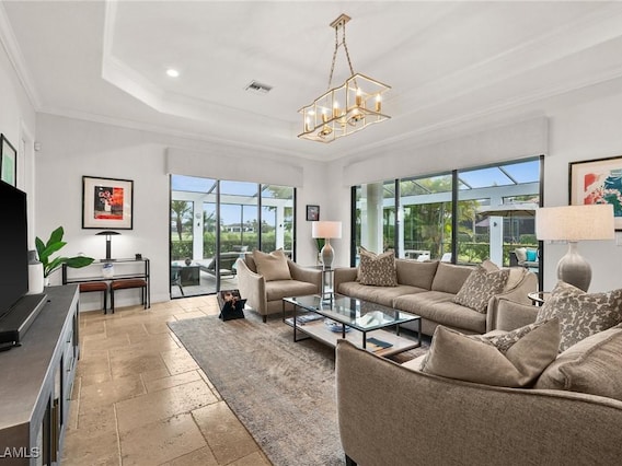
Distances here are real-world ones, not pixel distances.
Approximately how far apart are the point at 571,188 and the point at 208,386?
4.22 meters

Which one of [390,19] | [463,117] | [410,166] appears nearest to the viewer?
[390,19]

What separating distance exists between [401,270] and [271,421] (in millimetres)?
3058

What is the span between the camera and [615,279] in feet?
11.0

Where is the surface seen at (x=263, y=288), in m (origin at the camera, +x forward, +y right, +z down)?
(4.16, -0.61, 0.70)

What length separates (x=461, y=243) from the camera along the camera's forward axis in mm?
4875

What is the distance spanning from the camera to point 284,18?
113 inches

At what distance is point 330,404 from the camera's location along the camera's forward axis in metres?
2.22

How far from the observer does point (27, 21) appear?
102 inches

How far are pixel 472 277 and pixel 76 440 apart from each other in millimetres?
3476

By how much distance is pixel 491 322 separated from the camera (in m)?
2.67

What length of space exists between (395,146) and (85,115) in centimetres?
481

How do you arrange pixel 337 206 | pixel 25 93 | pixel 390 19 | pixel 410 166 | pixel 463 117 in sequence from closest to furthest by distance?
1. pixel 390 19
2. pixel 25 93
3. pixel 463 117
4. pixel 410 166
5. pixel 337 206

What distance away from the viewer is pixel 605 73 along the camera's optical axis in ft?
10.9

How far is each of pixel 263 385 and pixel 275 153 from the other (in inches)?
195

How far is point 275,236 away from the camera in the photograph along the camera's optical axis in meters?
6.86

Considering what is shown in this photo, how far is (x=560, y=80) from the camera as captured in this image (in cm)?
349

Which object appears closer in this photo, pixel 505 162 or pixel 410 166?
pixel 505 162

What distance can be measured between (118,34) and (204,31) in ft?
2.75

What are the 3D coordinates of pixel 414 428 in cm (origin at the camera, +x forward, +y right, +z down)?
(117, 37, 71)

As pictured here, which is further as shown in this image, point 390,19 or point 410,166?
point 410,166

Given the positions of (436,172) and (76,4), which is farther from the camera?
(436,172)

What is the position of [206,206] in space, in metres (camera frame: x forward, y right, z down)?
(5.99, -1.92, -0.49)
